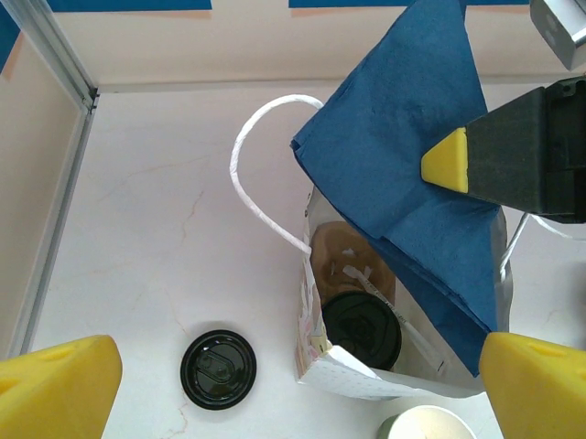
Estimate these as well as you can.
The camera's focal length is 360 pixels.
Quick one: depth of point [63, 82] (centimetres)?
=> Estimated at 63.7 cm.
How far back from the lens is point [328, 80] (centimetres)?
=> It's 69.2 cm away.
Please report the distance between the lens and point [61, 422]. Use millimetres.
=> 73 mm.
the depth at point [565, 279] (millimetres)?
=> Roughly 512 mm from the viewpoint.
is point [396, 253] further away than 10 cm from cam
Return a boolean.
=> True
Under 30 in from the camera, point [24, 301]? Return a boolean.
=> True
